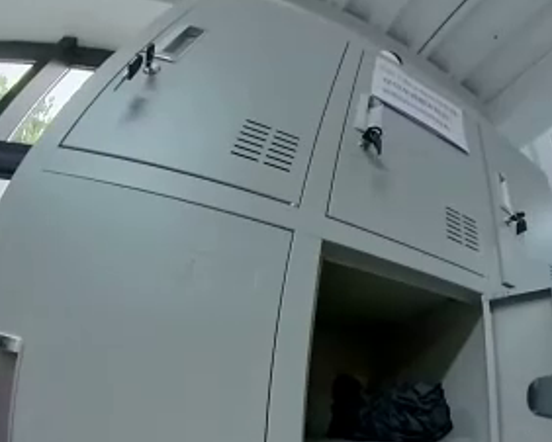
Question: From the camera's point of view, which is nearer: the surface at (384, 120) or the surface at (410, 73)? Return JSON.
Answer: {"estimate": "surface at (384, 120)"}

Question: What depth would a depth sensor at the camera report for the surface at (198, 173)? Use inches. Return JSON.
Answer: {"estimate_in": 13.1}

Question: depth check: the surface at (459, 409) beyond the surface at (425, 325)? Return JSON.
Answer: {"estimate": false}

Question: what is distance of the surface at (312, 69) to the camera
Use inches. Return JSON.
Answer: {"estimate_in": 19.0}

